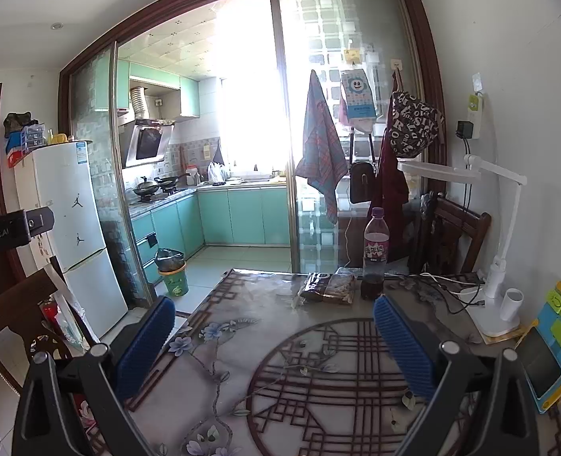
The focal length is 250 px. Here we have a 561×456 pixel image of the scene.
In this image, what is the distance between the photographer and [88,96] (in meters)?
1.322

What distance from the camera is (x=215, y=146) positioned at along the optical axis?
10.520 feet

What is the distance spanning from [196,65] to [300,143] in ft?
7.344

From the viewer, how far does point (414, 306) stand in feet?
1.828

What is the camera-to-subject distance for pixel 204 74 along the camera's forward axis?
271.7cm

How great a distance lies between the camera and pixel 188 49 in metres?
1.848

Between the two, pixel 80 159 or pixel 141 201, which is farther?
pixel 141 201

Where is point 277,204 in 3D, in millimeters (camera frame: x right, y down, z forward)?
(-33, -263, 2736)

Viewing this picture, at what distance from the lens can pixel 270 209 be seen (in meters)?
2.772

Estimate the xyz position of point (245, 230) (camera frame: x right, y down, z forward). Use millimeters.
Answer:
(-418, 28, 2925)

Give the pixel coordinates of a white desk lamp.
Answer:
[495, 282]

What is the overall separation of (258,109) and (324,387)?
3.155m

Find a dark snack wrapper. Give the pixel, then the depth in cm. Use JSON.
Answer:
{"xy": [330, 288], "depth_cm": 63.3}

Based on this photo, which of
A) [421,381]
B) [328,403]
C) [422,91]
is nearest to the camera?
[421,381]

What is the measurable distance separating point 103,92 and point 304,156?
1.631 meters

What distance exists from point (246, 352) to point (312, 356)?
0.141 metres

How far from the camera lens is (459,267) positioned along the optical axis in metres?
0.724

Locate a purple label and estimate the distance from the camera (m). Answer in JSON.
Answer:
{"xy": [376, 253], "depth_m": 0.560}

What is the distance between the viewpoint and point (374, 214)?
1.825ft

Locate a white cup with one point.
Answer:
(513, 303)

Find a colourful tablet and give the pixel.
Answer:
(555, 344)

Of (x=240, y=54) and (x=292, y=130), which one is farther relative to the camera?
(x=240, y=54)
